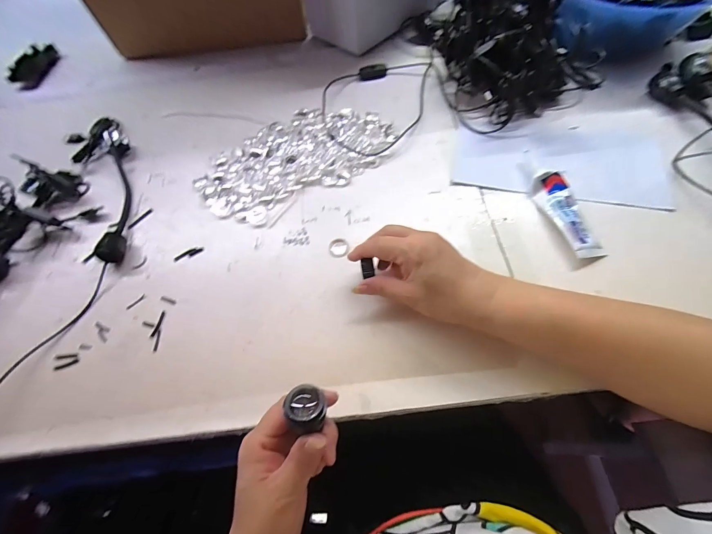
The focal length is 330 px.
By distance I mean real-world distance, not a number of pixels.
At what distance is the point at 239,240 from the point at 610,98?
0.527 m

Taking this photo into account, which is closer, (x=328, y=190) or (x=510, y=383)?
(x=510, y=383)

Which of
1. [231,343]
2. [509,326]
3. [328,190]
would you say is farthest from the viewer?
[328,190]

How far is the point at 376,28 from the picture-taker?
536 millimetres

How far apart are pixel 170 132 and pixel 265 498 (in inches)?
19.14

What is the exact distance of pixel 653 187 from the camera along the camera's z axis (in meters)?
0.371

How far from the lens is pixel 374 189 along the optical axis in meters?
0.411

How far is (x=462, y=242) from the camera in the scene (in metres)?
0.361

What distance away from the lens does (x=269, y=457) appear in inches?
9.04

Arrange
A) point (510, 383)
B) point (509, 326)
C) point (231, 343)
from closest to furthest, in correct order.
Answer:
1. point (509, 326)
2. point (510, 383)
3. point (231, 343)

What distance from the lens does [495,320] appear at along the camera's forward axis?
258 mm

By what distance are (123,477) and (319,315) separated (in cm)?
75.9

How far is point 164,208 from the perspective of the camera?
42.1 cm

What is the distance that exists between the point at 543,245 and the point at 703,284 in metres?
0.146

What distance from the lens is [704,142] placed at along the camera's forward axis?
15.03 inches

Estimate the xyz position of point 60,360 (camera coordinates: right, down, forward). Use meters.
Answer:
(-0.303, 0.095, 0.335)

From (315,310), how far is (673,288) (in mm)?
353

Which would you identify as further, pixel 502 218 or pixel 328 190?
pixel 328 190

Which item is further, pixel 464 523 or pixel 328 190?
pixel 328 190

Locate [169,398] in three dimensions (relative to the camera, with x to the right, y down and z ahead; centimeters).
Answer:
(-17.5, 12.3, 30.7)

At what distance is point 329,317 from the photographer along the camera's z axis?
331 mm

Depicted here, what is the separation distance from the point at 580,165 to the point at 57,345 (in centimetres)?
62.5

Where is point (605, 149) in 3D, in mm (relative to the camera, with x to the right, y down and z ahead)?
(312, -147, 408)
